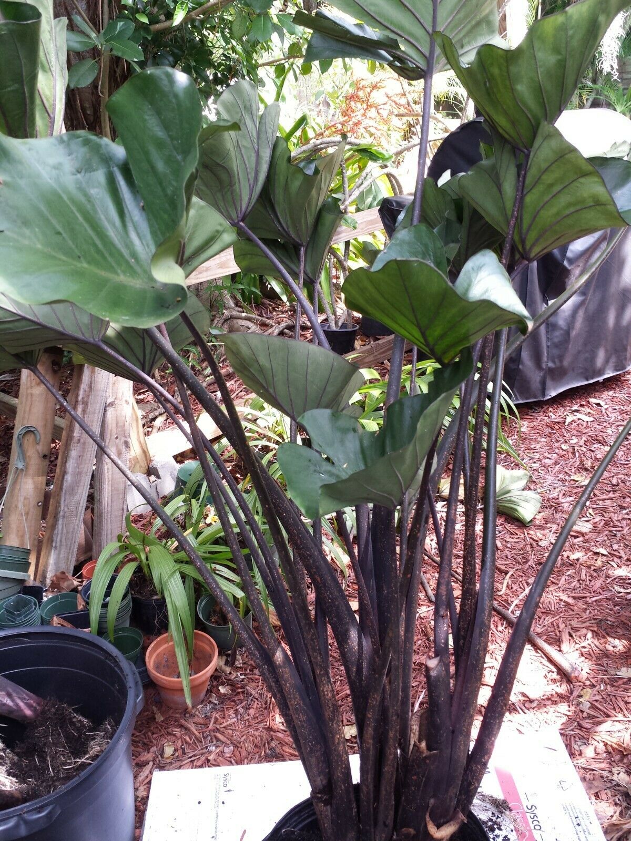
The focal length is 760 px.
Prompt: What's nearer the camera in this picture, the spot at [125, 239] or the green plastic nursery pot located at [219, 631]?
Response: The spot at [125, 239].

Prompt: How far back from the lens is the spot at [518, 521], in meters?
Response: 2.22 metres.

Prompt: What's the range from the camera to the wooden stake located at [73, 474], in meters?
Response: 1.91 metres.

